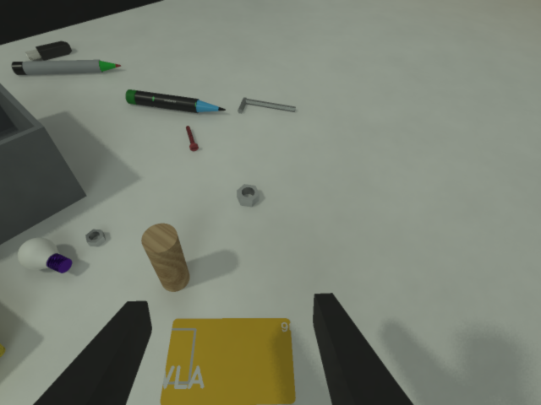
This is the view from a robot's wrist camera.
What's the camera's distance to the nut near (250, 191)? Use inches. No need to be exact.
12 in.
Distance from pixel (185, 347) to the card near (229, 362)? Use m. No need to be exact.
Around 0.03 m.
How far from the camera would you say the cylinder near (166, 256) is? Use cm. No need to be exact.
About 19 cm from the camera.
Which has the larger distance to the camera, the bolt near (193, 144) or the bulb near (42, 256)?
The bolt is more distant.
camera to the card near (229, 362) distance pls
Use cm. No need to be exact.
Approximately 21 cm.
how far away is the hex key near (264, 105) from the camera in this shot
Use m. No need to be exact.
0.39 m, roughly.
